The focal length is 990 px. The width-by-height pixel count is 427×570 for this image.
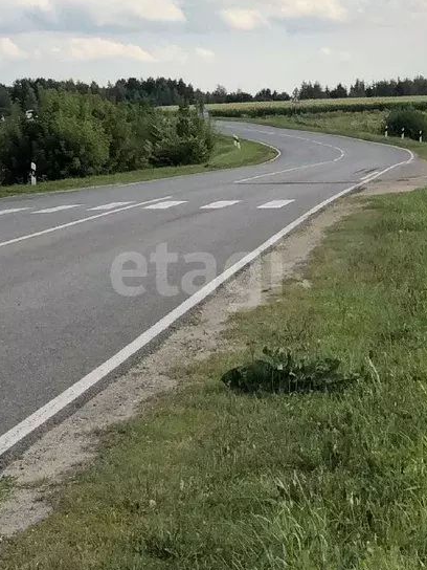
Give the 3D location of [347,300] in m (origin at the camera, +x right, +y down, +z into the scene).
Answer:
(1.27, 0.14, 9.39)

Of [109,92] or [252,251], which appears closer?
[252,251]

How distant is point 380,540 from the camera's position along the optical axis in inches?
152

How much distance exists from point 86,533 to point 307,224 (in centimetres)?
1371

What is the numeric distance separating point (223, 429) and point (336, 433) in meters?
0.75

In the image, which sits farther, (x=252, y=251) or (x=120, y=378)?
(x=252, y=251)

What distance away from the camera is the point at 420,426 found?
518cm

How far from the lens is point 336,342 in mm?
7633

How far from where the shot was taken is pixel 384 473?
15.0 ft

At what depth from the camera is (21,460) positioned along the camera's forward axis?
556 cm

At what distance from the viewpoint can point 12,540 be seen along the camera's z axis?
4.43 m

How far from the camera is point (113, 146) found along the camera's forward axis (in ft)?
150

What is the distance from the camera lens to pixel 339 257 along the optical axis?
42.2ft

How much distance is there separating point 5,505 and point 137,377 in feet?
8.38

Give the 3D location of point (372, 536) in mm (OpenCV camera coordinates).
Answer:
(616, 978, 3874)

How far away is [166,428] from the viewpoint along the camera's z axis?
5.89m

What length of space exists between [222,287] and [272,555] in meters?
7.60

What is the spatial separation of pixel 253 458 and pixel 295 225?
12668 mm

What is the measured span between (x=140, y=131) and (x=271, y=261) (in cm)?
3767

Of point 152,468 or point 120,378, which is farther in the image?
point 120,378

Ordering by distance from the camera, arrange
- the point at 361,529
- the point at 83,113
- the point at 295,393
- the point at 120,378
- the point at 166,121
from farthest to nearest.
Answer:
the point at 166,121 → the point at 83,113 → the point at 120,378 → the point at 295,393 → the point at 361,529

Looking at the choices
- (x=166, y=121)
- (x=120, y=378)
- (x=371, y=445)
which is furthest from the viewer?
(x=166, y=121)

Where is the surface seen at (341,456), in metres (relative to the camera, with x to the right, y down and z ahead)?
(0.63, 0.84, 4.87)
